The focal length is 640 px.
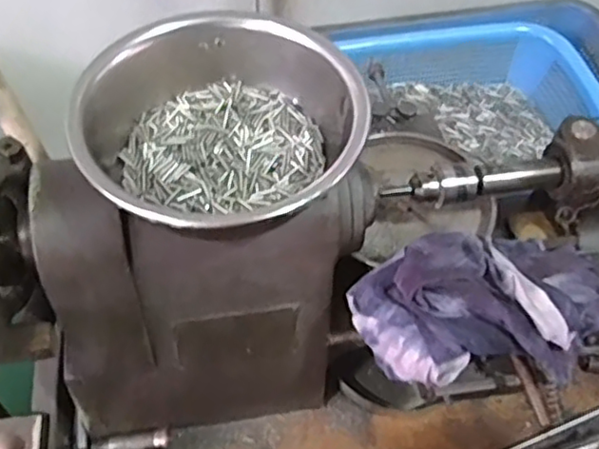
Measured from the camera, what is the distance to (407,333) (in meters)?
0.45

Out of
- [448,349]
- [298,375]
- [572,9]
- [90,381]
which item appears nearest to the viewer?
[448,349]

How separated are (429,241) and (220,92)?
185mm

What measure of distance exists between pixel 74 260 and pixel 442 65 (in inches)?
22.00

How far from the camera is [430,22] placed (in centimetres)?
76.6

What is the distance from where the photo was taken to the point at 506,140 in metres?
0.78

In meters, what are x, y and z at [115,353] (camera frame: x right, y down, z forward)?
(-0.144, 0.101, 0.490)

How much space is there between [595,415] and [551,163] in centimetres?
28.2

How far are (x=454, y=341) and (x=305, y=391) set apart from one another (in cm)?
21.7

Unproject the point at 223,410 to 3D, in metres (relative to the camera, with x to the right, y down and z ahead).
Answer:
(-0.072, 0.175, 0.597)

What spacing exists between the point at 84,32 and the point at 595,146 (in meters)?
0.63

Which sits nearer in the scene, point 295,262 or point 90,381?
point 295,262

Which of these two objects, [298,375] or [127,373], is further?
[298,375]

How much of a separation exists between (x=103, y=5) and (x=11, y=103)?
11.27 inches

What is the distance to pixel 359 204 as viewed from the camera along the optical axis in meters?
0.46

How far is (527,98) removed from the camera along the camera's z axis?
0.83m

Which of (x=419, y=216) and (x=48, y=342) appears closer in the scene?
(x=48, y=342)

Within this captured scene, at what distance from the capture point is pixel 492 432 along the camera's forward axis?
621 mm

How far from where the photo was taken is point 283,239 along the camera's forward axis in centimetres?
44.9

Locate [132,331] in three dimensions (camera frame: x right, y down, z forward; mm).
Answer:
(-126, 81, 474)

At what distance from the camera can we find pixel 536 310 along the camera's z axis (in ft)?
1.42

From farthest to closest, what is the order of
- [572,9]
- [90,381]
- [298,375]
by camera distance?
[572,9]
[298,375]
[90,381]

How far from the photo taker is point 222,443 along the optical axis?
61.0cm
